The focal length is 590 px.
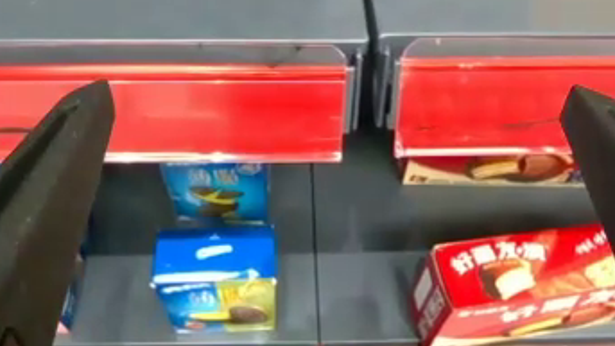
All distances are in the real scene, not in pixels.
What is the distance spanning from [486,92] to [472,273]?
32.8 cm

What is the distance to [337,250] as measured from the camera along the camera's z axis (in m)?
0.631

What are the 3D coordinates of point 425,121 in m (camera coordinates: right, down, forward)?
(0.044, -0.020, 0.221)

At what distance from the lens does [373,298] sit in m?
0.608

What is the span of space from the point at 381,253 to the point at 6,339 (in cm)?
56.6

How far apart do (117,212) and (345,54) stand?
1.589 ft

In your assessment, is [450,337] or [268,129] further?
[450,337]

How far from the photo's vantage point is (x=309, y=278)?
615 millimetres

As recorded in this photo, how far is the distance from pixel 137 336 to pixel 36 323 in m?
0.516

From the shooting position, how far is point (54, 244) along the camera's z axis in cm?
9.5

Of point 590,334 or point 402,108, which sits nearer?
point 402,108

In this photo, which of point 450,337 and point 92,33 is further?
point 450,337

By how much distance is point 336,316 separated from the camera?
59.8 cm

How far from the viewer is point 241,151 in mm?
228

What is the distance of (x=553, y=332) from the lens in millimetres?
576

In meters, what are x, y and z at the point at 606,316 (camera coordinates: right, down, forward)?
(0.278, 0.132, 0.562)

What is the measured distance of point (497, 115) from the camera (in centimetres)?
22.1

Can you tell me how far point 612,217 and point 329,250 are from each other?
52.8 centimetres

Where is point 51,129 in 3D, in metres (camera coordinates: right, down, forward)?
(-0.046, -0.008, 0.103)

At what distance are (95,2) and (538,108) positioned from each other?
17.5cm

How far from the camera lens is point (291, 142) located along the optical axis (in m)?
0.226
